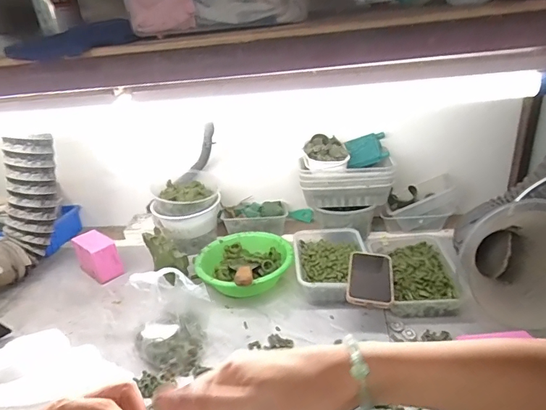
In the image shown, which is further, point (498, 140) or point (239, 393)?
point (498, 140)

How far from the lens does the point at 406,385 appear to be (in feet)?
0.88

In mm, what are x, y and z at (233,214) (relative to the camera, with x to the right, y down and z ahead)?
(-103, 24, 1060)

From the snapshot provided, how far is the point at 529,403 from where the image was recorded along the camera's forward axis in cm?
26.8

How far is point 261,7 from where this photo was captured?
488 millimetres

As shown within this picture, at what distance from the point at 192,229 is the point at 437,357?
777mm

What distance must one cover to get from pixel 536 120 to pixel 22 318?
47.89 inches

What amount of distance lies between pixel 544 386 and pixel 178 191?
2.747 ft

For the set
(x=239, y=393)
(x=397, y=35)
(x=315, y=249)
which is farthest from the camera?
(x=315, y=249)

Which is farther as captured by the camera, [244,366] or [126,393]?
[126,393]

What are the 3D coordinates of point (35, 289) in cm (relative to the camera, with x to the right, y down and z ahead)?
(-54.9, 19.5, 93.6)

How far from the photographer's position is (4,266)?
0.91 metres

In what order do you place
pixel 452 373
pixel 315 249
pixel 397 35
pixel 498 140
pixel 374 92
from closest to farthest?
pixel 452 373
pixel 397 35
pixel 315 249
pixel 498 140
pixel 374 92

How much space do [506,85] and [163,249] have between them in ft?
2.35

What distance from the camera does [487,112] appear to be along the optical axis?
36.99 inches

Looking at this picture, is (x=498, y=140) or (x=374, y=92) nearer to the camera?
(x=498, y=140)

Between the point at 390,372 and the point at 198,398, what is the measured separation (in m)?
0.12

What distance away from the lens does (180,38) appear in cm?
50.1

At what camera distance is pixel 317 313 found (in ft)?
2.53

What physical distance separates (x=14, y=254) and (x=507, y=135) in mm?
1190

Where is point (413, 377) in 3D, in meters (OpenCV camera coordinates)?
(0.093, 0.114, 0.268)

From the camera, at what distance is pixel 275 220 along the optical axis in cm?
101.9

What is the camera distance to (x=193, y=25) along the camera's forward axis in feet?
1.62
